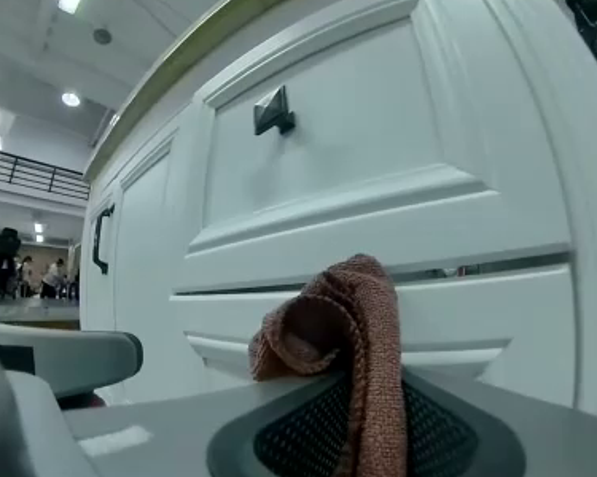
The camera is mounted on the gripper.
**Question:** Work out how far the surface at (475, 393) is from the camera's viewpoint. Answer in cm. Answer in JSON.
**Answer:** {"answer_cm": 5.6}

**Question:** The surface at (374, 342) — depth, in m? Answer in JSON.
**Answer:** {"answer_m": 0.086}

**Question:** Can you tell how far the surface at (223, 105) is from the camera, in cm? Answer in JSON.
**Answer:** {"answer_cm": 23.3}

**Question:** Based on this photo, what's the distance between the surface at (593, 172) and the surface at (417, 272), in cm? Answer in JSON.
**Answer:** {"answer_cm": 9.8}

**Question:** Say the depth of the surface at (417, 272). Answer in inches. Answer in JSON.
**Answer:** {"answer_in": 3.9}

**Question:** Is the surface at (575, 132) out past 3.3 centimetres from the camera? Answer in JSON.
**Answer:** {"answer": true}

